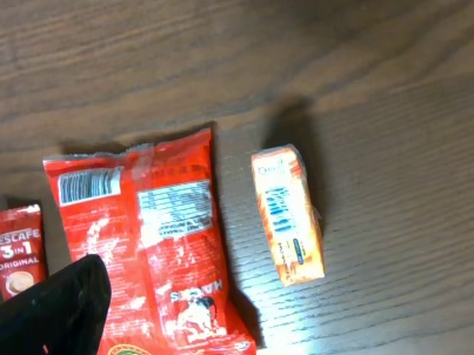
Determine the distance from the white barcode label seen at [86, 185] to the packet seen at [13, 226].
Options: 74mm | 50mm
74mm
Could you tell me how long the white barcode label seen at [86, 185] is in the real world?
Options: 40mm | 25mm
40mm
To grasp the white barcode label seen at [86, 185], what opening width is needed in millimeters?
19mm.
